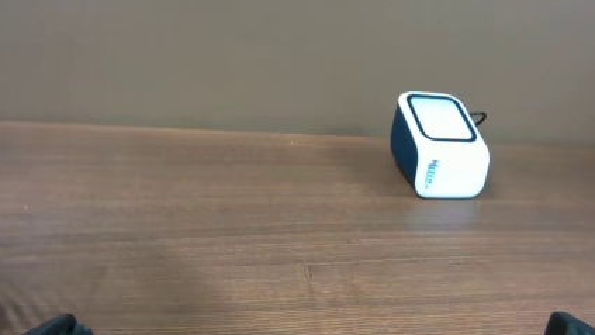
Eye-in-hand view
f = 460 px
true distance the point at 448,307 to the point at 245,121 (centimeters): 38.3
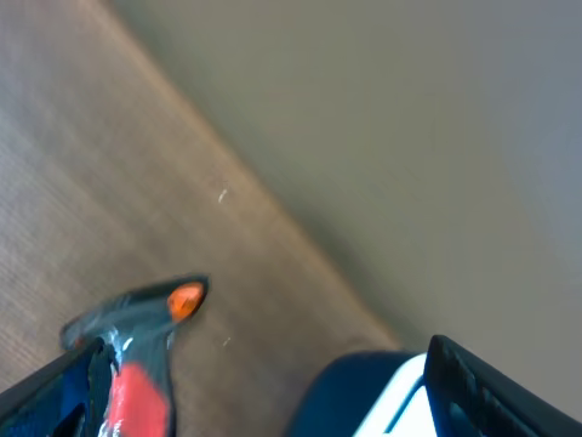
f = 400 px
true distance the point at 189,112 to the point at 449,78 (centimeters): 16.8
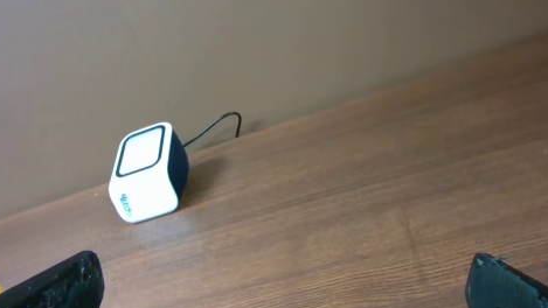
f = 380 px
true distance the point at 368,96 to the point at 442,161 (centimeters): 22.6
